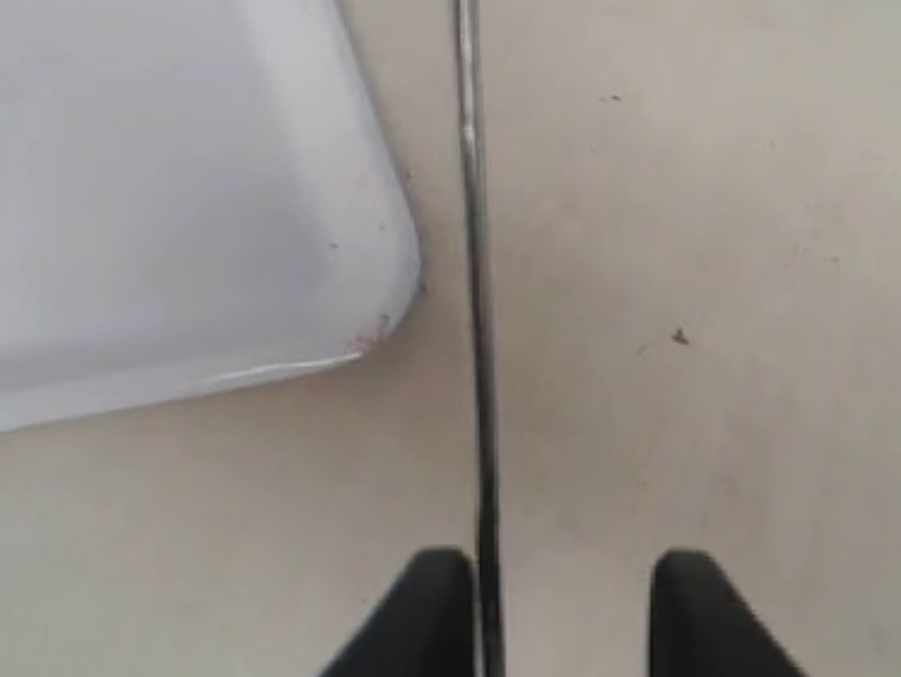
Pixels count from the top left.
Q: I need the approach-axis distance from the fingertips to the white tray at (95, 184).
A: About 13.0 cm.
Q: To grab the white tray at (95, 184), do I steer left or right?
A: Looks like left.
